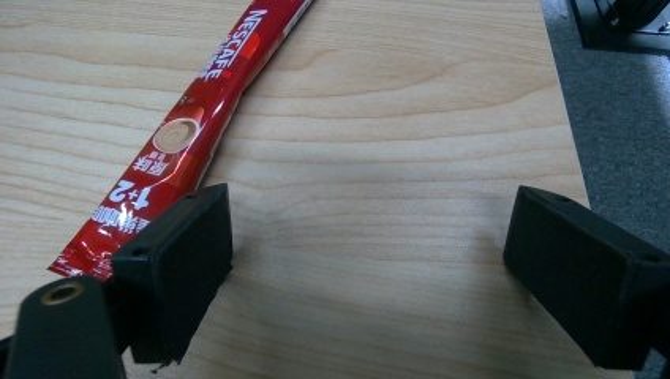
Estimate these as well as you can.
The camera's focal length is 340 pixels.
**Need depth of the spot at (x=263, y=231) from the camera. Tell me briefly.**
4.2 inches.

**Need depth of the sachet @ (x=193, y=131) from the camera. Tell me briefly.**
4.3 inches.

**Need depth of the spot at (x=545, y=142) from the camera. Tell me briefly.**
4.7 inches.

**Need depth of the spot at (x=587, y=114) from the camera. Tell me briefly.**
36.0 inches.

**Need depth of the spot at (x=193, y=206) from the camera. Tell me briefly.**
3.0 inches.

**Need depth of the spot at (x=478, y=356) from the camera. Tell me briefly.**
3.5 inches.

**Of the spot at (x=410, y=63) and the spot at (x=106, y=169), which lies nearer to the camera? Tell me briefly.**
Pretty sure it's the spot at (x=106, y=169).

